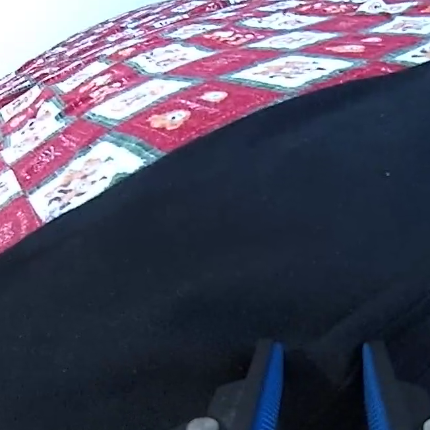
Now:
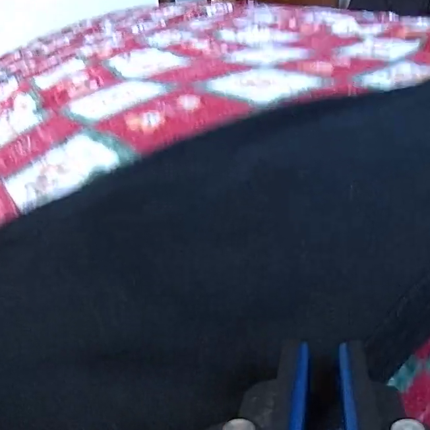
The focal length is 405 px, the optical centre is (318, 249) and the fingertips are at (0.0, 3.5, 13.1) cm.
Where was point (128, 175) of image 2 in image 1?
[148, 177]
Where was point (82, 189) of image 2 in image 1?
[102, 196]
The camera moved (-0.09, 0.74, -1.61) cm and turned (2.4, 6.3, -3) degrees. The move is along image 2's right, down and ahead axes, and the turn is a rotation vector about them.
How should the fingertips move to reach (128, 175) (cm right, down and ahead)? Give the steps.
Match in image 1: (148, 177)
Lens distortion: too large to triangulate
Depth by eye ≈ 18.2 cm
Right of the camera ≈ -9.4 cm
Down from the camera ≈ -3.7 cm
Offset = (right, down, depth) − fingertips = (-9.4, -3.7, 18.2) − (0.0, 3.5, 13.1) = (-9.4, -7.2, 5.1) cm
Between the fingers? no
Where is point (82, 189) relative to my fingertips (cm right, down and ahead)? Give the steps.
Match in image 1: (102, 196)
Lens distortion: too large to triangulate
Depth by eye ≈ 17.4 cm
Right of the camera ≈ -11.7 cm
Down from the camera ≈ -3.0 cm
Offset = (right, down, depth) − fingertips = (-11.7, -3.0, 17.4) − (0.0, 3.5, 13.1) = (-11.7, -6.5, 4.3) cm
Between the fingers? no
